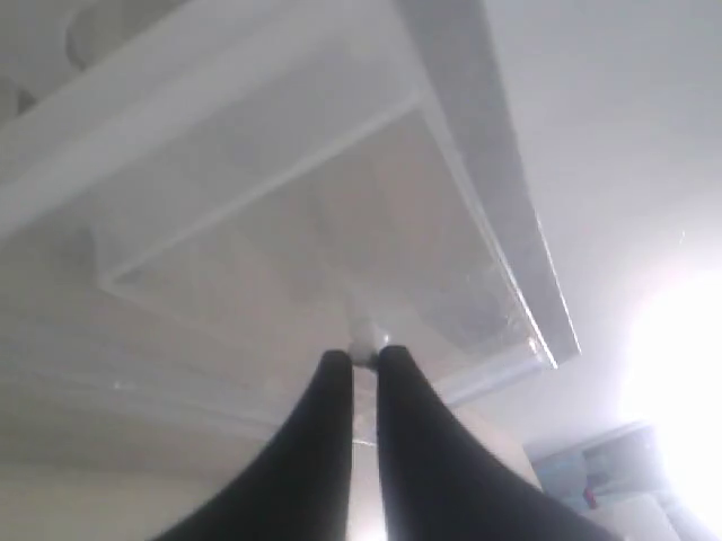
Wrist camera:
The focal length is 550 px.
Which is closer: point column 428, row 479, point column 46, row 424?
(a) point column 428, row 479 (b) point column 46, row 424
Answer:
(a)
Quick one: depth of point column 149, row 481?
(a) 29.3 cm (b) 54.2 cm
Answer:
(a)
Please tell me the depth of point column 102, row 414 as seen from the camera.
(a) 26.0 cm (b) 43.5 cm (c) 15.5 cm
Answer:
(a)
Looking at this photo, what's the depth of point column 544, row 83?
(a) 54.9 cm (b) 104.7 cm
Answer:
(a)
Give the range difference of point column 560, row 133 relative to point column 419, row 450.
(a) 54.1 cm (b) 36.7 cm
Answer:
(a)
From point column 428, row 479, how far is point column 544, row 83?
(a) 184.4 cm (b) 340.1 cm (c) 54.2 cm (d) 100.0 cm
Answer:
(c)
